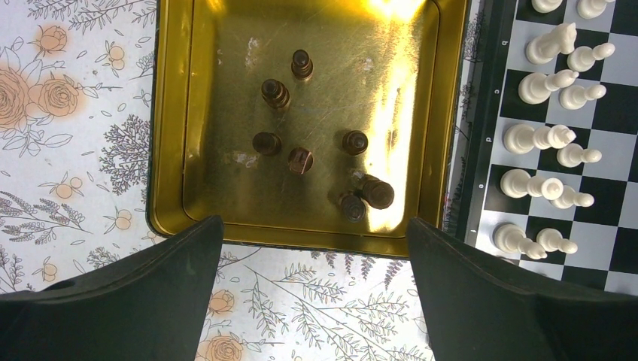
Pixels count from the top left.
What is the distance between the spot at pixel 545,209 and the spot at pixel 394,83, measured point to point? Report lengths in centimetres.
Looks like 13.4 cm.
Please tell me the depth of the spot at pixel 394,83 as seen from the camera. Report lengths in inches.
It's about 8.8 in away.
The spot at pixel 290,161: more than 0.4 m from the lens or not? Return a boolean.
False
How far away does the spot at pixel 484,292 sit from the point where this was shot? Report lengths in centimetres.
8.1 cm from the camera.
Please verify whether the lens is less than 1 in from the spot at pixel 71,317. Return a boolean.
False
